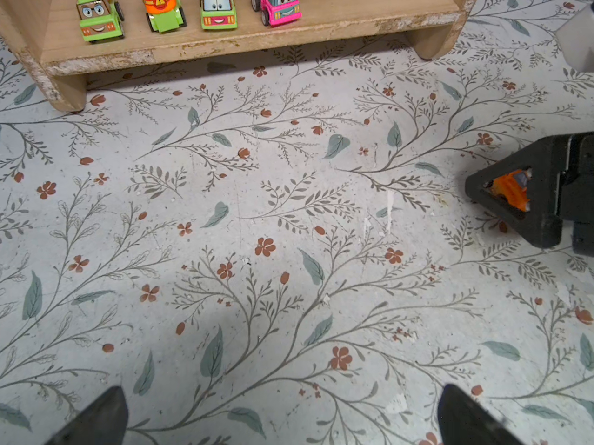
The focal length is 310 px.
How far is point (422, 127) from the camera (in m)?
0.318
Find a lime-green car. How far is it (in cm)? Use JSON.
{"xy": [217, 2], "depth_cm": 25.3}
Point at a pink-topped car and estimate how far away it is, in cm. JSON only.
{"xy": [273, 0], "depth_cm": 25.8}
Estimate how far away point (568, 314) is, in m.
0.236
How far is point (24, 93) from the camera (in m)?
0.326
